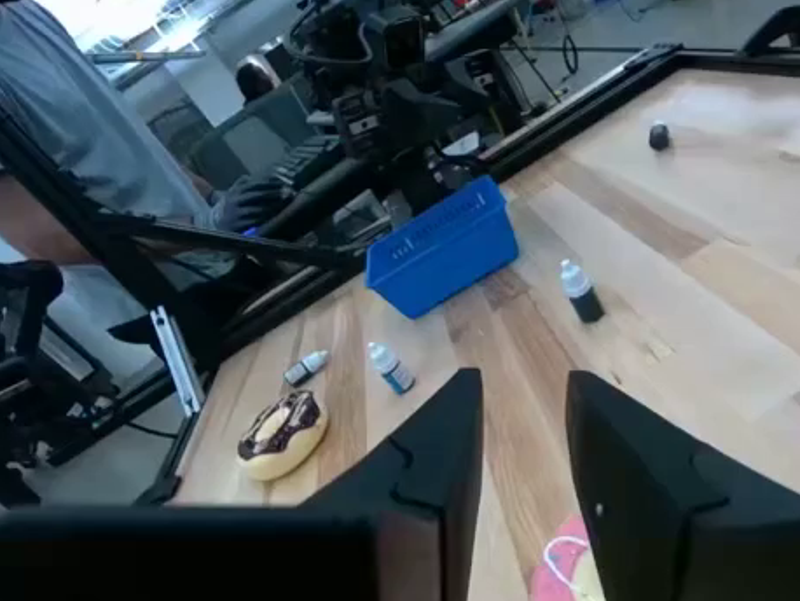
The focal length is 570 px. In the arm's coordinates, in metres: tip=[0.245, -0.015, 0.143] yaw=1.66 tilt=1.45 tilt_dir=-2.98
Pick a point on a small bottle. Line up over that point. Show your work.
Small bottle: at (399, 378)
Where the gripper would land: below the image
Gap right in the image ≈ -0.164 m
Gap up in the image ≈ 0.280 m
Image right, in the arm's axes = (cos(yaw), sin(yaw)) = (cos(1.66), sin(1.66)) = (-0.089, 0.996)
Image up, in the arm's axes = (-sin(yaw), cos(yaw)) = (-0.996, -0.089)
Move = gap right · image right + gap up · image up = -0.164 · (-0.089, 0.996) + 0.280 · (-0.996, -0.089) = (-0.264, -0.188) m
New position = tip + move = (0.245, -0.015) + (-0.264, -0.188) = (-0.019, -0.203) m
Distance to move = √((-0.264)² + (-0.188)²) = 0.324 m
Lined up to begin with (within 0.02 m)? 0.324 ≥ 0.02, so no
